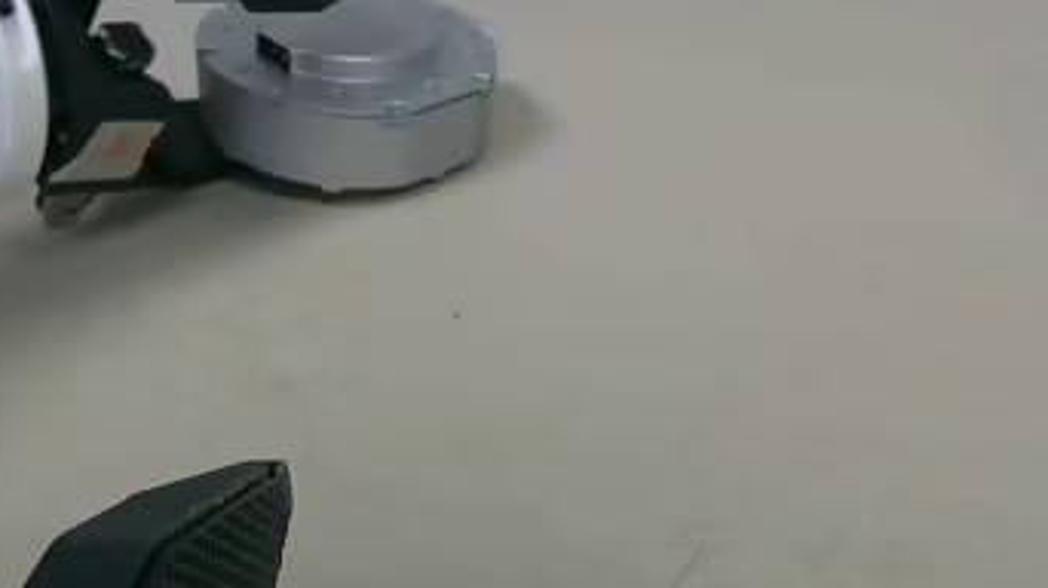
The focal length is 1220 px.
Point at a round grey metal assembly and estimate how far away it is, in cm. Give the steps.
Pixel: (366, 93)
Edges: (204, 103), (494, 77)
Size in the image = √((494 − 204)² + (103 − 77)²) = 291 px
Physical size ≈ 8.4 cm
Depth = focal length × physical size / size in the image = 1220 × 8.4 / 291 = 35.2 cm
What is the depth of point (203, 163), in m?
0.356
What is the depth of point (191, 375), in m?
0.292
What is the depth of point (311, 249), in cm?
33.7
